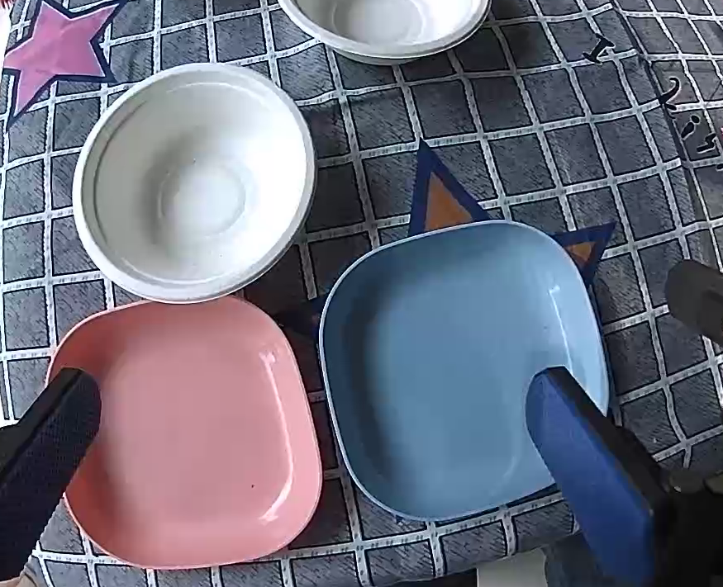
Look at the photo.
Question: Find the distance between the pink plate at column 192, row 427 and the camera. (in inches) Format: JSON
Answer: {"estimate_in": 10.1}

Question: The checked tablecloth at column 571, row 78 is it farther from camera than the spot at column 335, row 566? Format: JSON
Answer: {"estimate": true}

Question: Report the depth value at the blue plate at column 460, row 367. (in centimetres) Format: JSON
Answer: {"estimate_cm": 26.6}

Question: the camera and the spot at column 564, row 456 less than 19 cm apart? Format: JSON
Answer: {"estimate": true}

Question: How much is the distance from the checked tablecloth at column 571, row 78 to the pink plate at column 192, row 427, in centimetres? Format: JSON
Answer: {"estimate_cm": 31.4}

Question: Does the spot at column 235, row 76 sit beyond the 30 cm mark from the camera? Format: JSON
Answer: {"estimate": false}

